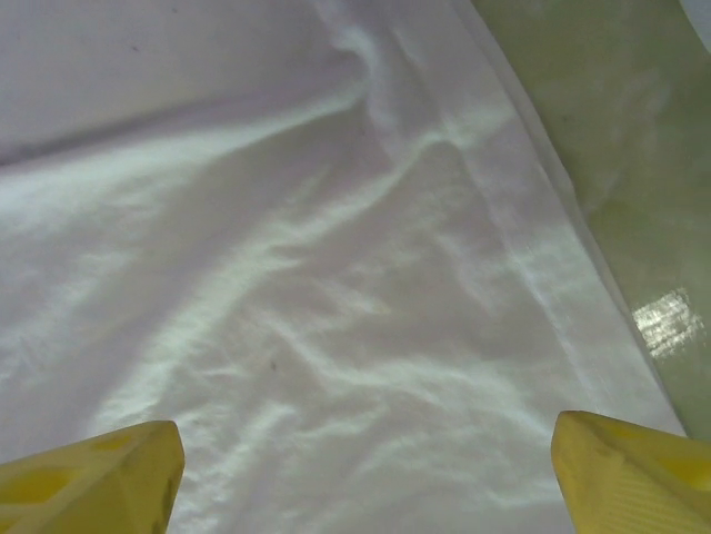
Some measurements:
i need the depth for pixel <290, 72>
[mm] 155 mm
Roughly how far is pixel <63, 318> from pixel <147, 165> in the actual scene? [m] 0.097 m
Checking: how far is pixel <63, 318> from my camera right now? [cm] 21.6 cm
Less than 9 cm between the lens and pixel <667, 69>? No
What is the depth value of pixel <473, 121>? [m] 0.141 m
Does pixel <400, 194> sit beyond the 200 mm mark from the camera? No
